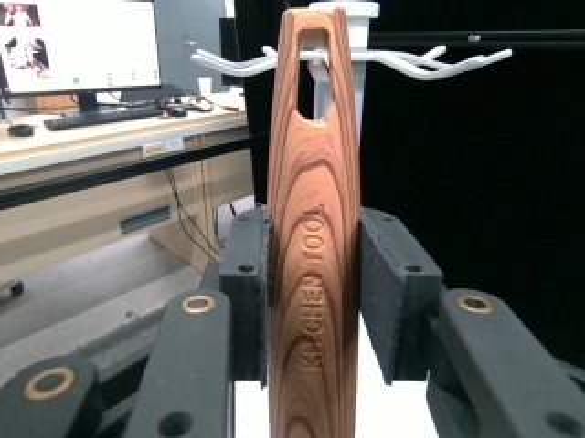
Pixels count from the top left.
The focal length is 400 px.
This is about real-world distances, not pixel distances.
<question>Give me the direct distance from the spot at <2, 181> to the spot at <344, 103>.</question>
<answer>roughly 133.0 cm</answer>
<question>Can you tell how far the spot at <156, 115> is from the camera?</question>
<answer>roughly 157.0 cm</answer>
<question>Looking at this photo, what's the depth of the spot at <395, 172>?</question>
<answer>roughly 121.5 cm</answer>
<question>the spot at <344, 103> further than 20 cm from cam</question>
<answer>no</answer>
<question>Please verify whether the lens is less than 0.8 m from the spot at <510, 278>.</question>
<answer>no</answer>
